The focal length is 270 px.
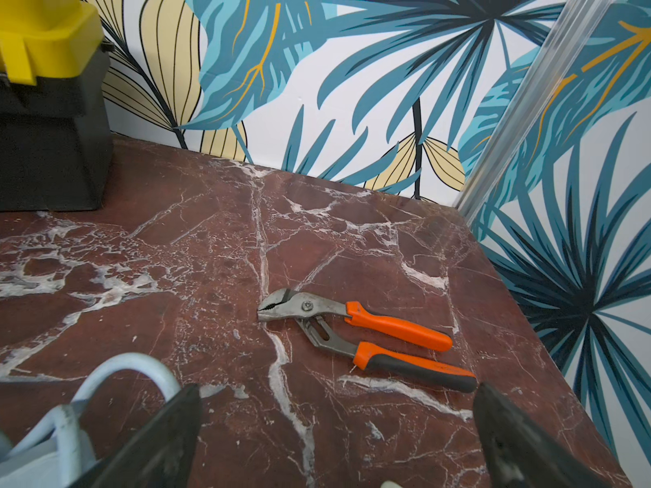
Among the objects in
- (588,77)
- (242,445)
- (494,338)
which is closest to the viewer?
(242,445)

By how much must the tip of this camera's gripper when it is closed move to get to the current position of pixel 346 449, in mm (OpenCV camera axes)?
(11, 90, 105)

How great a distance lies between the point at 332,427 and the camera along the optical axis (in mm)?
209

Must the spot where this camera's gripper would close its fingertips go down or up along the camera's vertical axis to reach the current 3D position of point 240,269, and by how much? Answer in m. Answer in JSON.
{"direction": "up", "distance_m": 0.024}

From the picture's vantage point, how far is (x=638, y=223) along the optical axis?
276 millimetres

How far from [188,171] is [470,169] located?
49.0 cm

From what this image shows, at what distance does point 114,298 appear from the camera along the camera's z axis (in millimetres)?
244

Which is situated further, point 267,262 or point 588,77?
point 588,77

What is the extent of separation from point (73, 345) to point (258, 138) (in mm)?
365

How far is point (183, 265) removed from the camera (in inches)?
11.19

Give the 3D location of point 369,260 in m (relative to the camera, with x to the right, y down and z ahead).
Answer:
(0.057, 0.020, 0.354)

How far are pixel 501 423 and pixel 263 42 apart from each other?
47.4cm

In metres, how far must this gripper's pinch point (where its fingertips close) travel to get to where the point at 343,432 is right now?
0.140

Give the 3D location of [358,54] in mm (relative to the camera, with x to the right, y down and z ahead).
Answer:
(50, -266, 406)

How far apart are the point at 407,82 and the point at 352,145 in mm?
125

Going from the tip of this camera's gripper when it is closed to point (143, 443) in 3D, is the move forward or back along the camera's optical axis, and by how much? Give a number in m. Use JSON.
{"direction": "back", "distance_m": 0.025}

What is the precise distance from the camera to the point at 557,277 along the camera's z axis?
0.355 metres

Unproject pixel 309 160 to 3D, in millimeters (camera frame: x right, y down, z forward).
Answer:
(-29, -143, 499)

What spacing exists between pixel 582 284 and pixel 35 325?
1.786 feet

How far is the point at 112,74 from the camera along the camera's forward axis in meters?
0.419

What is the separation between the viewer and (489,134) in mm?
475

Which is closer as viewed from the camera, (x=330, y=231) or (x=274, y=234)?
(x=274, y=234)

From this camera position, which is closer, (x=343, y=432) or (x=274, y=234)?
(x=343, y=432)

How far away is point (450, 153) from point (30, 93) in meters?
0.536

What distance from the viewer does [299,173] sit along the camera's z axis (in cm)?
51.3

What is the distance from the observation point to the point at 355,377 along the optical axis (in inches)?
9.43

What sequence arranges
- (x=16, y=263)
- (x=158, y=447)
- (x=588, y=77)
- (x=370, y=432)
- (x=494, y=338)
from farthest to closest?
(x=588, y=77) > (x=494, y=338) > (x=16, y=263) > (x=370, y=432) > (x=158, y=447)
